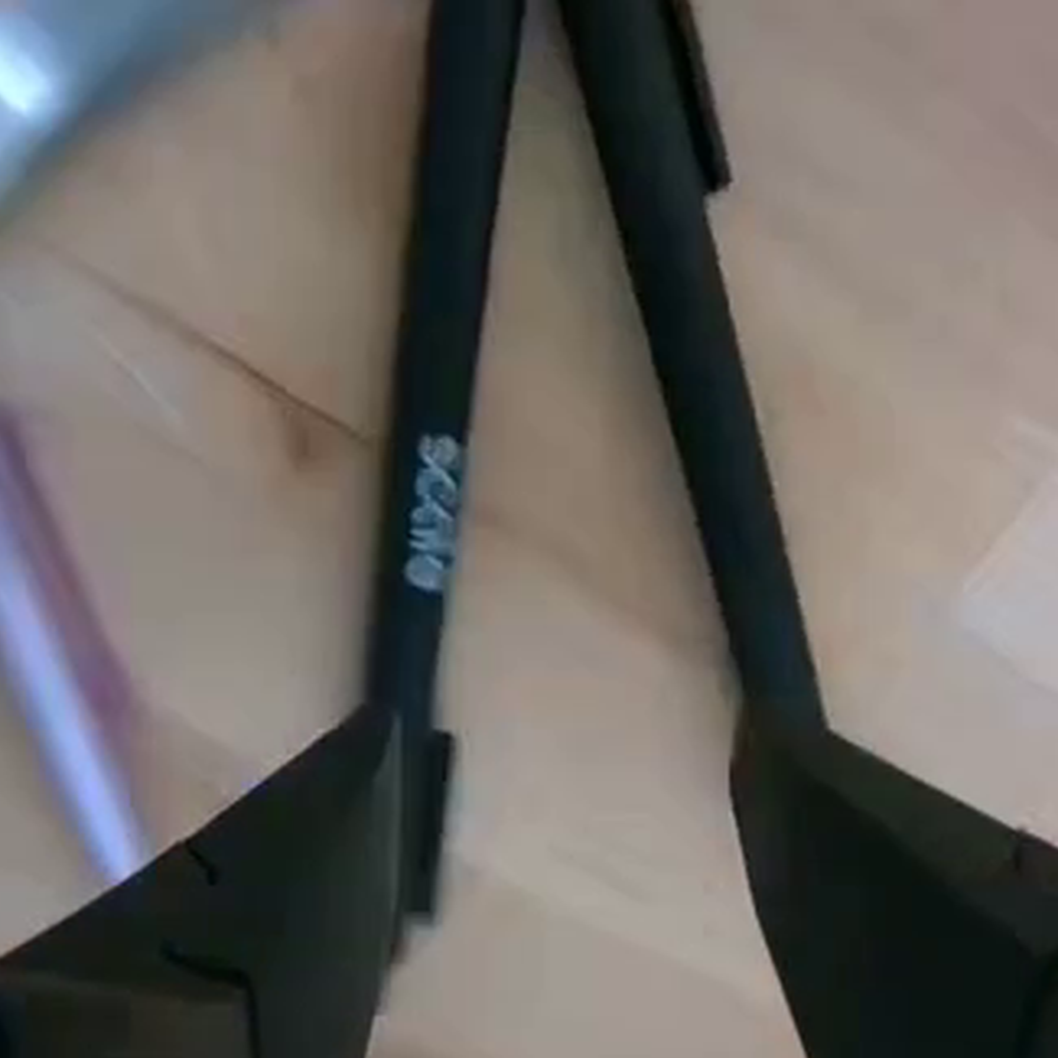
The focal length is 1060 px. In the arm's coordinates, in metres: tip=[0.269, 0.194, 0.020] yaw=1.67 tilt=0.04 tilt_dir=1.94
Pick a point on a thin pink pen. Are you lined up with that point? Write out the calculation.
Thin pink pen: at (21, 636)
Spot straight below the gripper: (561, 644)
Gap right in the image ≈ -0.069 m
Gap up in the image ≈ 0.004 m
Image right, in the arm's axes = (cos(yaw), sin(yaw)) = (cos(1.67), sin(1.67)) = (-0.099, 0.995)
Image up, in the arm's axes = (-sin(yaw), cos(yaw)) = (-0.995, -0.099)
Move = gap right × image right + gap up × image up = -0.069 × (-0.099, 0.995) + 0.004 × (-0.995, -0.099) = (0.003, -0.069) m
Target = tip + move = (0.269, 0.194) + (0.003, -0.069) = (0.272, 0.125) m
Length of the move = √(0.003² + (-0.069)²) = 0.069 m
Lined up (within 0.02 m)? 0.069 ≥ 0.02, so no
